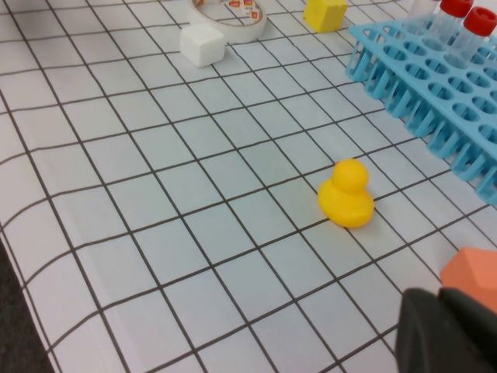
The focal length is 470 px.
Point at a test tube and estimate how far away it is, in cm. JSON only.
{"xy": [480, 22], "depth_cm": 45.2}
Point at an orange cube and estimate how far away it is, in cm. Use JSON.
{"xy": [470, 272], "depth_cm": 33.9}
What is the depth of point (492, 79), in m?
0.493
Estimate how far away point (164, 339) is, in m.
0.294
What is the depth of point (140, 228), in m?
0.344
